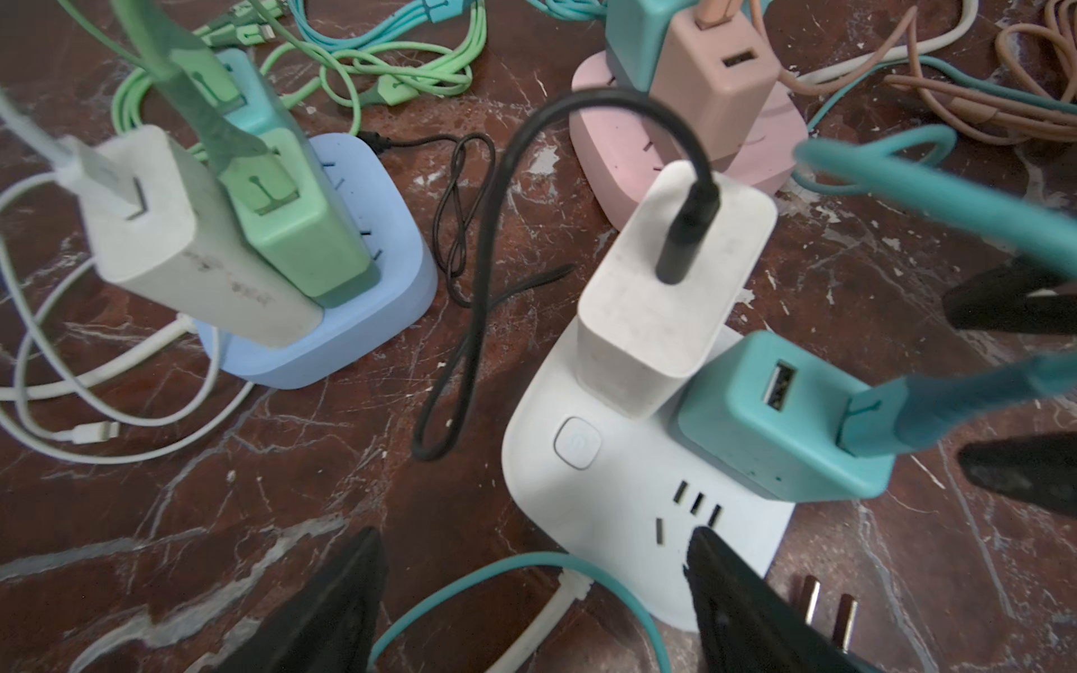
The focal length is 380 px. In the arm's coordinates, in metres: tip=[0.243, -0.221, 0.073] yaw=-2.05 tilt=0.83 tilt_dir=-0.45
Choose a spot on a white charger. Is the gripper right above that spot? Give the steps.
White charger: at (671, 292)
Spot straight below the gripper: (537, 536)
Error right in the image ~ 0.034 m
Error up in the image ~ 0.055 m
Image right, in the arm's axes = (cos(yaw), sin(yaw)) = (cos(-2.05), sin(-2.05)) = (-0.461, -0.887)
Image up, in the arm's axes = (-sin(yaw), cos(yaw)) = (0.887, -0.461)
Move = error right * image right + error up * image up = 0.034 * (-0.461, -0.887) + 0.055 * (0.887, -0.461) = (0.033, -0.056) m
New position = tip + move = (0.243, -0.221) + (0.033, -0.056) = (0.276, -0.277) m
Distance to move = sqrt(0.033**2 + (-0.056)**2) = 0.065 m
Lined up (within 0.02 m)? 0.065 >= 0.02, so no
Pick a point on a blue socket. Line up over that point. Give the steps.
Blue socket: at (379, 292)
Spot straight below the gripper: (537, 536)
Error right in the image ~ -0.065 m
Error up in the image ~ 0.086 m
Image right, in the arm's axes = (cos(yaw), sin(yaw)) = (cos(-2.05), sin(-2.05)) = (-0.461, -0.887)
Image up, in the arm's axes = (-sin(yaw), cos(yaw)) = (0.887, -0.461)
Move = error right * image right + error up * image up = -0.065 * (-0.461, -0.887) + 0.086 * (0.887, -0.461) = (0.106, 0.018) m
New position = tip + move = (0.243, -0.221) + (0.106, 0.018) = (0.349, -0.203) m
Distance to move = sqrt(0.106**2 + 0.018**2) = 0.108 m
Lined up already (within 0.02 m)? 0.108 >= 0.02, so no
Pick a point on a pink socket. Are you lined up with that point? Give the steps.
Pink socket: at (601, 152)
Spot straight below the gripper: (537, 536)
Error right in the image ~ 0.032 m
Error up in the image ~ 0.152 m
Image right, in the arm's axes = (cos(yaw), sin(yaw)) = (cos(-2.05), sin(-2.05)) = (-0.461, -0.887)
Image up, in the arm's axes = (-sin(yaw), cos(yaw)) = (0.887, -0.461)
Move = error right * image right + error up * image up = 0.032 * (-0.461, -0.887) + 0.152 * (0.887, -0.461) = (0.120, -0.098) m
New position = tip + move = (0.243, -0.221) + (0.120, -0.098) = (0.363, -0.319) m
Distance to move = sqrt(0.120**2 + (-0.098)**2) = 0.155 m
Lined up (within 0.02 m)? 0.155 >= 0.02, so no
